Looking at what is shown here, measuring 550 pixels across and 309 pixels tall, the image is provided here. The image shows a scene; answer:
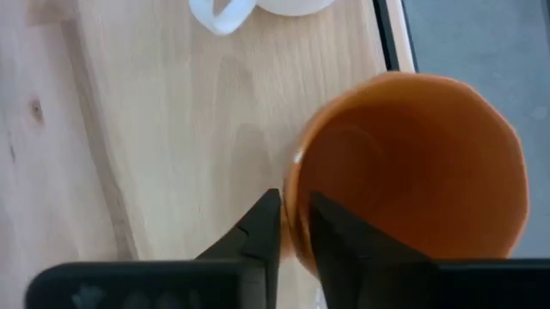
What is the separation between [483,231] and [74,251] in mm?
288

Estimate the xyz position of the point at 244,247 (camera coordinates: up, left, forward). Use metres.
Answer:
(-0.021, 0.007, 0.062)

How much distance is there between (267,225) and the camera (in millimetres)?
74

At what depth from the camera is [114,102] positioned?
0.619 ft

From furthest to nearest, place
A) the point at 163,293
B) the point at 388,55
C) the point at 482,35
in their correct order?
the point at 482,35
the point at 388,55
the point at 163,293

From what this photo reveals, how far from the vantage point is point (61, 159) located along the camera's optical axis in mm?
233

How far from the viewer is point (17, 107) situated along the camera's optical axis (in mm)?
230

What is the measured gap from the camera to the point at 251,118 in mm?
192

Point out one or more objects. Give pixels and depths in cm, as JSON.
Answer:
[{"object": "round orange mug", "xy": [412, 167], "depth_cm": 14.9}]

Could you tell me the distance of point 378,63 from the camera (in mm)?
193

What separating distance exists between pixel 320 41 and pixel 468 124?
113 millimetres

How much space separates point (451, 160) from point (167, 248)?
0.591 feet

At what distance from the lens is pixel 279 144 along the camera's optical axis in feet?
0.634

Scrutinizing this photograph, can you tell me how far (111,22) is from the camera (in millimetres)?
186

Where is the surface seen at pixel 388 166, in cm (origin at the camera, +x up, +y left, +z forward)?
(-0.7, -6.8, 16.7)

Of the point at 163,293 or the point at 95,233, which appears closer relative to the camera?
the point at 163,293

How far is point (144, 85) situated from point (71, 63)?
95 millimetres

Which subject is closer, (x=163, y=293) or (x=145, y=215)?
(x=163, y=293)
